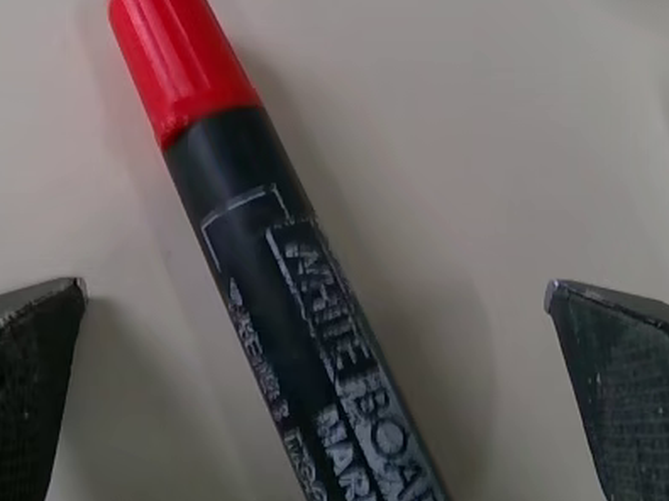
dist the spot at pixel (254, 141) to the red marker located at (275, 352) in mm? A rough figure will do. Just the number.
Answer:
31
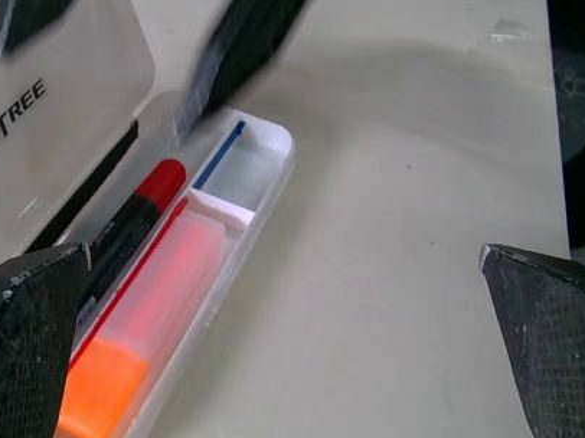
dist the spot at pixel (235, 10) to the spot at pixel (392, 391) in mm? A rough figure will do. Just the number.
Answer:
165
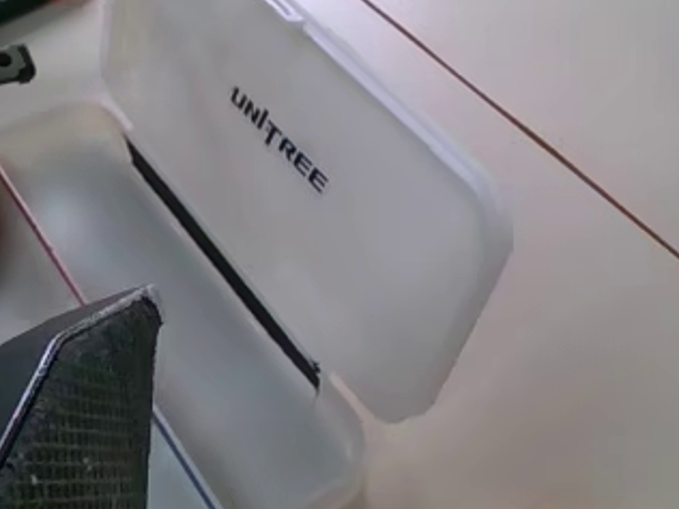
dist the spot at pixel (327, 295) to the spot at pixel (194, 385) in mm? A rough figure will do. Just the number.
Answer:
55
